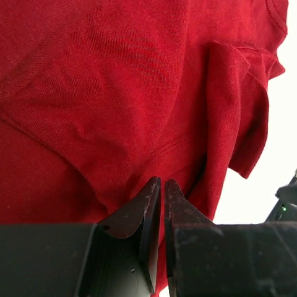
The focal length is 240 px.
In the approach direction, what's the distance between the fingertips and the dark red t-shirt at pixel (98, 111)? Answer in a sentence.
Along the gripper's pointing direction, the dark red t-shirt at pixel (98, 111) lies ahead of the fingertips by 0.5 centimeters.
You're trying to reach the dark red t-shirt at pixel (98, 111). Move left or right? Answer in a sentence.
Horizontally, the dark red t-shirt at pixel (98, 111) is offset from the gripper to the left.
